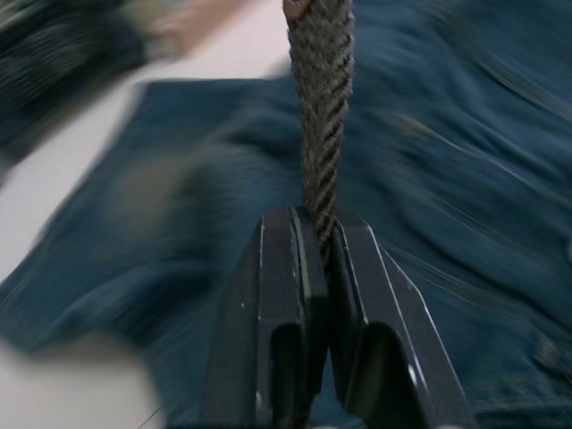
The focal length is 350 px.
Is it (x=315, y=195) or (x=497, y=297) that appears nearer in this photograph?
(x=315, y=195)

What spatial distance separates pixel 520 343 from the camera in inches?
6.64

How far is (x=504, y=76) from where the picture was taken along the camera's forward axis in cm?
26.4

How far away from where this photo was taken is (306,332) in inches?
2.39

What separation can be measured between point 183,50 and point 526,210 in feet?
1.329

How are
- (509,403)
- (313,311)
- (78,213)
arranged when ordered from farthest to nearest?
(78,213) > (509,403) > (313,311)

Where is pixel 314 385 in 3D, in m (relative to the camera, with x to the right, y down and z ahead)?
(0.006, 0.035, 0.069)

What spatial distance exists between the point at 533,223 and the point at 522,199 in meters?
0.017

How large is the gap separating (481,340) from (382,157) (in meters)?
0.126

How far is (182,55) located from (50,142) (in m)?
0.185

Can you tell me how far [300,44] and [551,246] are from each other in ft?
0.616

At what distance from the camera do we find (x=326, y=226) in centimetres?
7.7

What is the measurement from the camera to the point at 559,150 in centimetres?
22.2

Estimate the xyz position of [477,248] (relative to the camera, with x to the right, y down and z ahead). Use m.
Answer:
(0.112, 0.021, 0.200)

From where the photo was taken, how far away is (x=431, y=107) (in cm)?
25.3

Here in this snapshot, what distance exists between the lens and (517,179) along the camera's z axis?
0.701 feet

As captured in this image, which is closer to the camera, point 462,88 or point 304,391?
point 304,391

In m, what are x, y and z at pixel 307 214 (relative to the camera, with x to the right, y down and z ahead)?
(0.005, 0.001, 0.080)

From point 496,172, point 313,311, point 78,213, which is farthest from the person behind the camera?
point 78,213

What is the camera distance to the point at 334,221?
0.256 feet

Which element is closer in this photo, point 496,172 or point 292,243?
point 292,243

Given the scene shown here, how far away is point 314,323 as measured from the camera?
0.063m

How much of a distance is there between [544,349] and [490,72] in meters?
0.209
